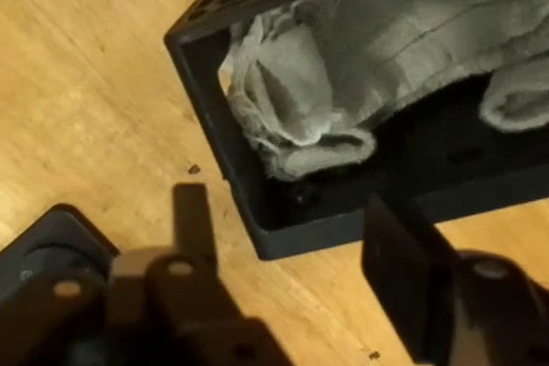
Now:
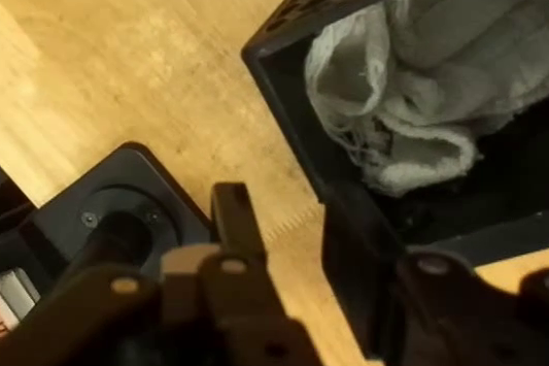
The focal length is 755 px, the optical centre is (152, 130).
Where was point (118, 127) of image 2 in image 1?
[49, 191]
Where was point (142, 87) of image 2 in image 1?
[67, 154]
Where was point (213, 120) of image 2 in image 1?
[134, 180]
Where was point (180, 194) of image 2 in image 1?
[109, 248]
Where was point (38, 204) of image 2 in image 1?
out of view
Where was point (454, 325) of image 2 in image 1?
on the gripper
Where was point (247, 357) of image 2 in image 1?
on the gripper
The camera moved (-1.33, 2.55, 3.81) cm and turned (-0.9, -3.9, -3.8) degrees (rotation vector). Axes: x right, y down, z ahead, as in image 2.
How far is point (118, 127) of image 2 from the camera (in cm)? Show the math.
Match in image 1: (49, 191)
Lens distortion: small
With the camera's turn undone = (49, 191) rotated by (0.9, 3.9, 3.8) degrees = (98, 173)
Disparity in y = 173 - 127 = 46 px
Pixels from centre = 173 - 130 = 43 px
Depth = (focal length * move down - pixels from centre * move ahead) / disparity = (755 * 2.55 - 43 * 3.81) / 46 = (1925.25 - 163.83) / 46 = 1761.42 / 46 = 38.3 cm
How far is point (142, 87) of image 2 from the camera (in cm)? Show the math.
Match in image 1: (67, 154)
Lens distortion: small
With the camera's turn undone = (67, 154) rotated by (0.9, 3.9, 3.8) degrees = (118, 138)
Disparity in y = 138 - 87 = 51 px
Pixels from centre = 138 - 130 = 8 px
Depth = (focal length * move down - pixels from centre * move ahead) / disparity = (755 * 2.55 - 8 * 3.81) / 51 = (1925.25 - 30.48) / 51 = 1894.77 / 51 = 37.2 cm
